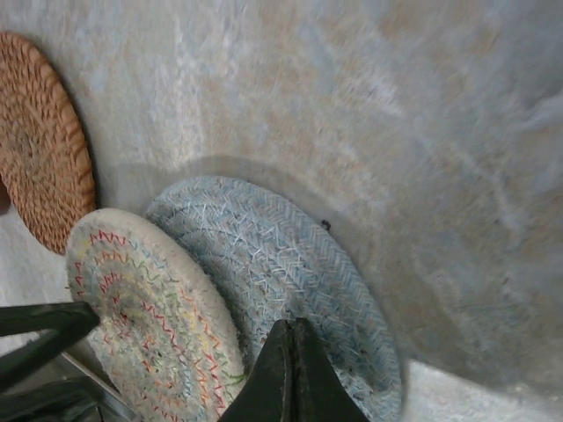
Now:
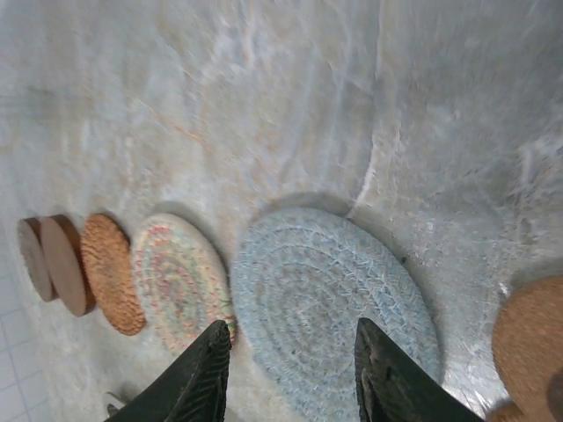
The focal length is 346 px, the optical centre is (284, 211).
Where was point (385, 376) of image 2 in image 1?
on the gripper
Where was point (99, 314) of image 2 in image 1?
[14, 216]
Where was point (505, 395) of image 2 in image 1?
out of view
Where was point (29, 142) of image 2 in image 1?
out of view
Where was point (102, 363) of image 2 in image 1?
[19, 285]
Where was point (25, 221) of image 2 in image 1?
out of view
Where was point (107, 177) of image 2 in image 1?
out of view
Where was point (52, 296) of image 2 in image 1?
out of view
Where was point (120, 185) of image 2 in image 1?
out of view
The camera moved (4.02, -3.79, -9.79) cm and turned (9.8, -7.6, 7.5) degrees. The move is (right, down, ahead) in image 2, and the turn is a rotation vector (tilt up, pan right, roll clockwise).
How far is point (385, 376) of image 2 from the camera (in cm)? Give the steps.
In image 1: it moves with the camera, so can't triangulate
Estimated depth: about 7.1 cm
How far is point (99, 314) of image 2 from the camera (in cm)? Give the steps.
In image 1: (14, 216)
Lens distortion: small
Without the rotation = (14, 216) rotated by (-9.8, 7.6, -7.5) degrees = (82, 303)
Disparity in x = 82 - 99 = -17 px
Pixels from centre = 82 - 284 = -202 px
Depth = (focal length * move right - pixels from centre * move ahead) / disparity = (346 * 4.02 - (-202) * (-9.79)) / (-17) = (1390.92 - 1977.58) / (-17) = -586.66 / (-17) = 34.5 cm
